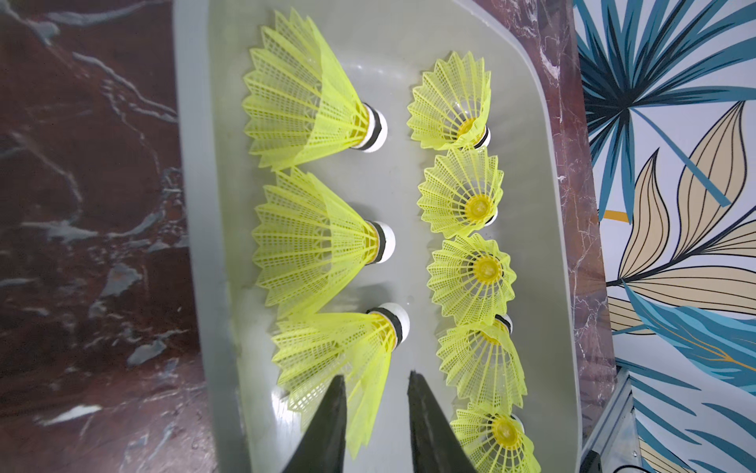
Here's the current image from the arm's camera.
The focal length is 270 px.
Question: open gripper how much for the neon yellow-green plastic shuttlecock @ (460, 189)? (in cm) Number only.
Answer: 5.8

